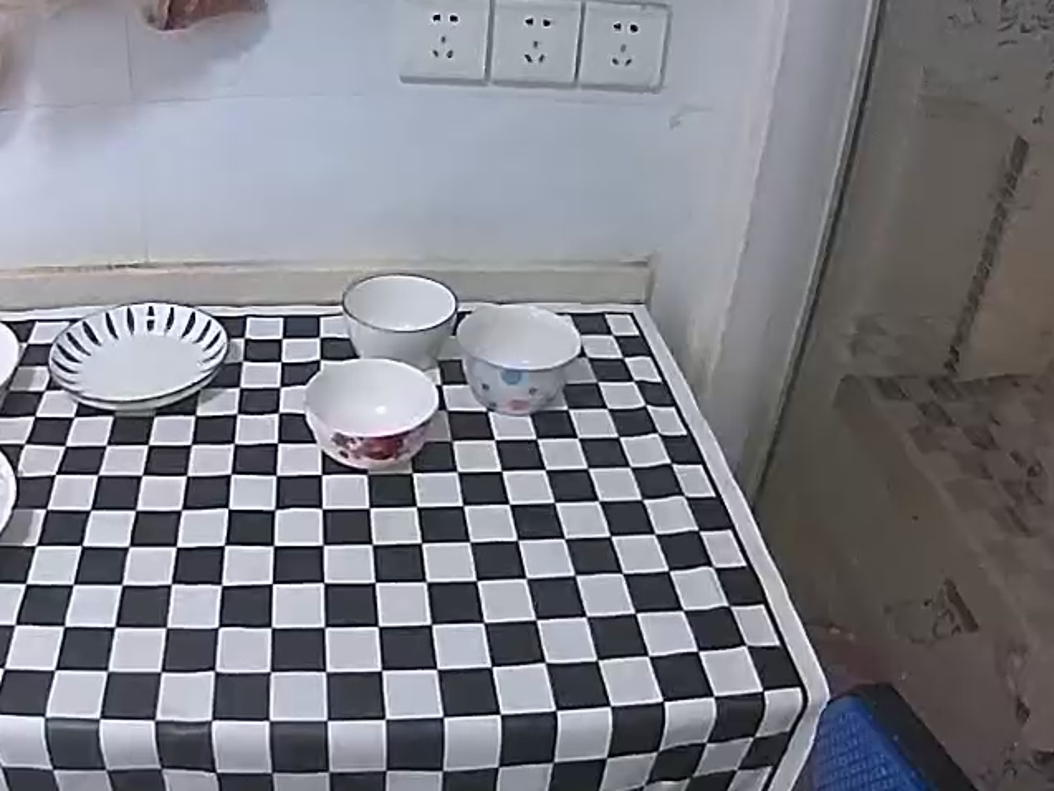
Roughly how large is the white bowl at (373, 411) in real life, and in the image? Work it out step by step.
Physical size ≈ 10.6 cm
Opposite edges: (306, 415), (437, 415)
Size in the image = 437 - 306 = 131 px
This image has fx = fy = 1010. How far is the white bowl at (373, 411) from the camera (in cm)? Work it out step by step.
Depth = focal length * physical size / size in the image = 1010 * 10.6 / 131 = 81.7 cm
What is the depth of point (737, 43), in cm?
87.3
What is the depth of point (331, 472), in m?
0.807
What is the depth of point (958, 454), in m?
0.619
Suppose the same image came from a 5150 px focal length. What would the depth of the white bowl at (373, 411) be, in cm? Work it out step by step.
Depth = focal length * physical size / size in the image = 5150 * 10.6 / 131 = 416.7 cm
